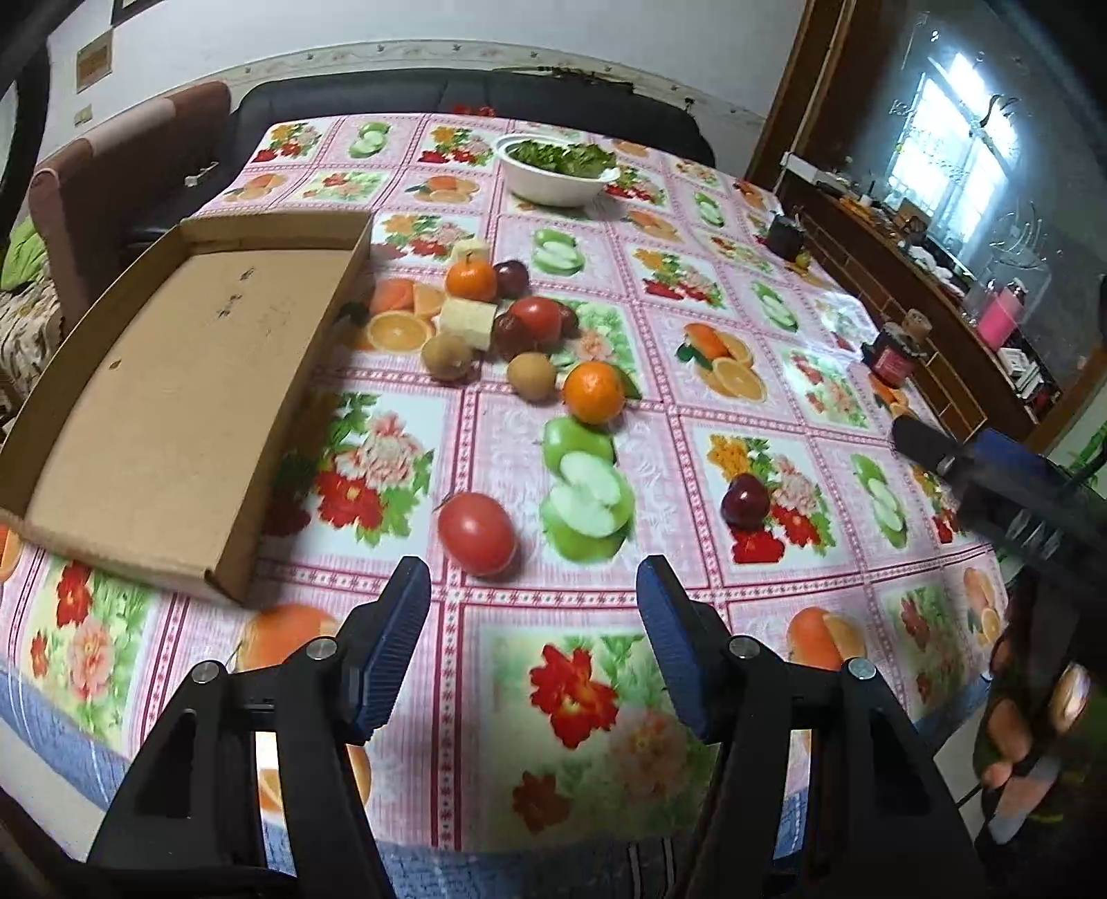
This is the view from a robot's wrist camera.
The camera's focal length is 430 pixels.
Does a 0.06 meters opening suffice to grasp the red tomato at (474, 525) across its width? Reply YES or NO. YES
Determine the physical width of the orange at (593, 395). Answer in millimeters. 33 millimeters
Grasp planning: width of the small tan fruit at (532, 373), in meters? 0.028 meters
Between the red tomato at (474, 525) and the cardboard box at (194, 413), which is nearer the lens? The red tomato
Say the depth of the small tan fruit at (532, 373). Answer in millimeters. 230 millimeters
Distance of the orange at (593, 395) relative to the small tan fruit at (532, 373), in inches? 1.4 inches
